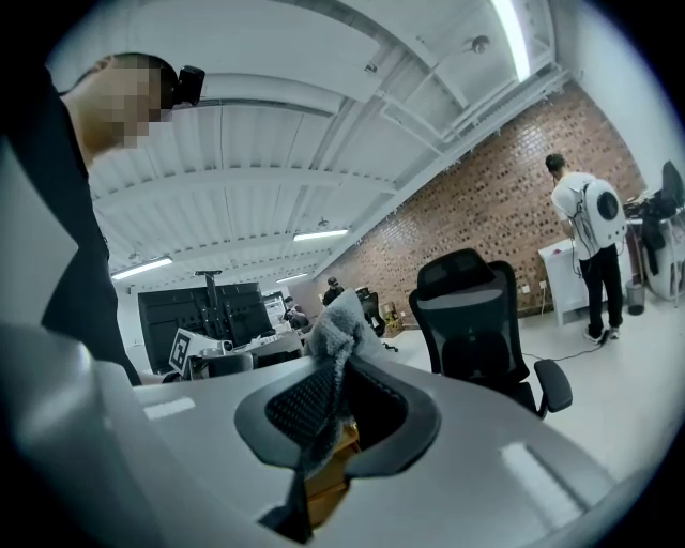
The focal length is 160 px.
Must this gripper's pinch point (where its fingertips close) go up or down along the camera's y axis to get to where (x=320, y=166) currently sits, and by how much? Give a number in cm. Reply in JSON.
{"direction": "up", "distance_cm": 149.3}

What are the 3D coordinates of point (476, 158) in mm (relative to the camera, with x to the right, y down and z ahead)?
(1863, -1629, 1585)

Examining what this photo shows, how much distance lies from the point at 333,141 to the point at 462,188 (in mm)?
1915

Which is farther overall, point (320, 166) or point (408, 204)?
point (408, 204)

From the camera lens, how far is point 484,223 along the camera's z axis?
69.98 inches

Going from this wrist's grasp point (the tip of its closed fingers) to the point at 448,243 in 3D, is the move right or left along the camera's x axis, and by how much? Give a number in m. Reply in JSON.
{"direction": "right", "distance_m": 1.688}

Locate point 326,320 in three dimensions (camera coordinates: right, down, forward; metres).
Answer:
(-0.011, 0.030, 0.106)

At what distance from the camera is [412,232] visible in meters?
2.79

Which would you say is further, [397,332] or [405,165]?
[397,332]

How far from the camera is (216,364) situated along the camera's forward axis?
146 millimetres

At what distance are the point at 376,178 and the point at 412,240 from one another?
128.8cm

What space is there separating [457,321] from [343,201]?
2785 millimetres

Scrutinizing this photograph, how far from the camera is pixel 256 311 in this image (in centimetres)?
153.4

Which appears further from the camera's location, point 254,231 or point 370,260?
point 370,260

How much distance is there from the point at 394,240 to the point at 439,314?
2671 mm

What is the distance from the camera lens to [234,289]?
1.45 m

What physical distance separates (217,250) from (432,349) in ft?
11.34

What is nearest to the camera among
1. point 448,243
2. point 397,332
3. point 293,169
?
point 293,169

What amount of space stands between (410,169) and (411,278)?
6.665ft

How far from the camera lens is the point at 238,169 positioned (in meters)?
1.43

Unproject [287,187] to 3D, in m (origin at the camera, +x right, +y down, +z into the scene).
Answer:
(-0.790, -1.244, 2.070)

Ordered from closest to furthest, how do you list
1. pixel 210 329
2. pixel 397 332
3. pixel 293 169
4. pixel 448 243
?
pixel 210 329, pixel 293 169, pixel 448 243, pixel 397 332

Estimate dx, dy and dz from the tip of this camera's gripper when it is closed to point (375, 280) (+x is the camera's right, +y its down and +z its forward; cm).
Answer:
(77.9, 7.9, 376.6)

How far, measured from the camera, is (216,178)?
4.317 feet

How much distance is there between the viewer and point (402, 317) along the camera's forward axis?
10.960 feet

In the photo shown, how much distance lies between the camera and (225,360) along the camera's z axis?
149mm

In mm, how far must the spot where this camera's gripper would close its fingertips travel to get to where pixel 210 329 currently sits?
1491
